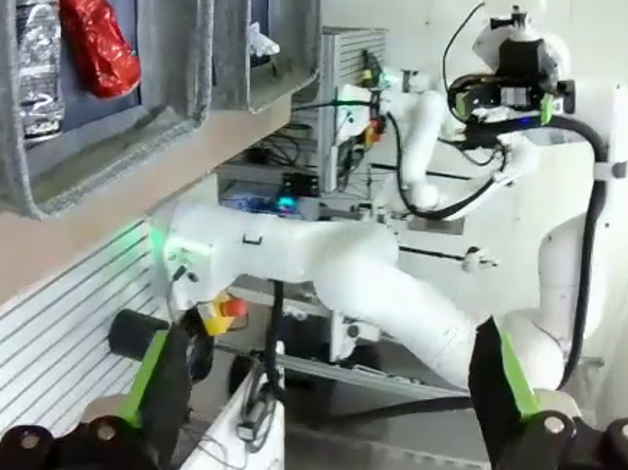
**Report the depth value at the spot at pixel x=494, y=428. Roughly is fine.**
113 mm

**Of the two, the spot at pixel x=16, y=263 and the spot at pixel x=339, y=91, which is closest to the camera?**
The spot at pixel x=16, y=263

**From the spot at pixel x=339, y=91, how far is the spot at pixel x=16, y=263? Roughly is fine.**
1643 mm

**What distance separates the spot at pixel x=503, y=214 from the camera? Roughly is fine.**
3527 mm

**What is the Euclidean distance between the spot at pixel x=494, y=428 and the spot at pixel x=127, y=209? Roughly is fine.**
530 mm

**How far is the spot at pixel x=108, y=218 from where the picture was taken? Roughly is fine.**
544 mm

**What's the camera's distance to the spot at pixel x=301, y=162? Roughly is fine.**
2242 mm

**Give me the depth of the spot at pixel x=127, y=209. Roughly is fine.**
572 mm

